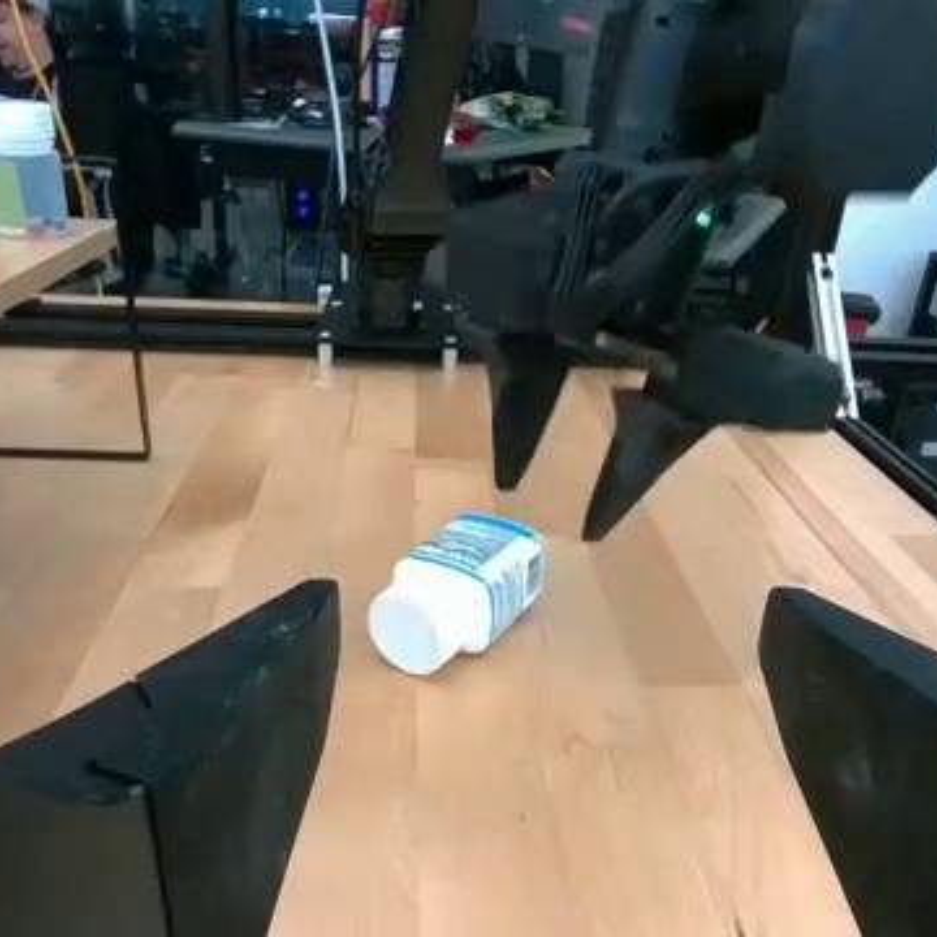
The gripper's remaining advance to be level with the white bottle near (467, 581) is 0.204 metres.
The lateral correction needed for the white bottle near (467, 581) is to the left.
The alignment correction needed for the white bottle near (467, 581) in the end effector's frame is 0.016 metres left and 0.098 metres down.
